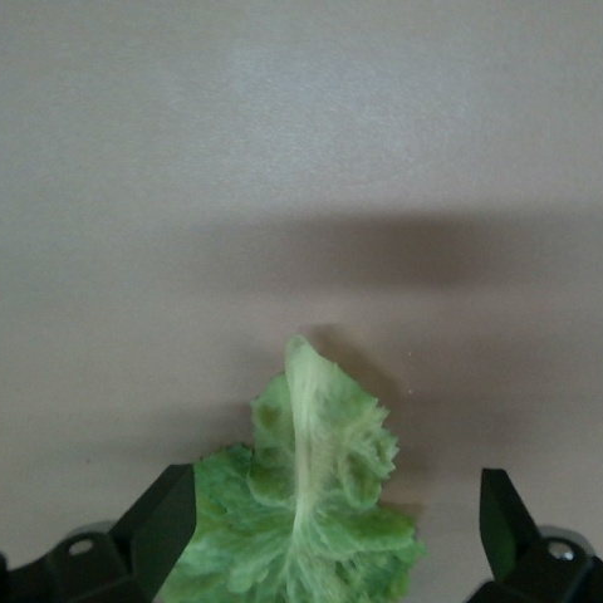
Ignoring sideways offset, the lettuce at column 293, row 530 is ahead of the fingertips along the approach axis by 3.2 centimeters.
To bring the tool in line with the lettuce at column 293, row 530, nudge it left.
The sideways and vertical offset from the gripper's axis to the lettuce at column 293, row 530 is 2.2 centimeters to the left and 3.8 centimeters down.
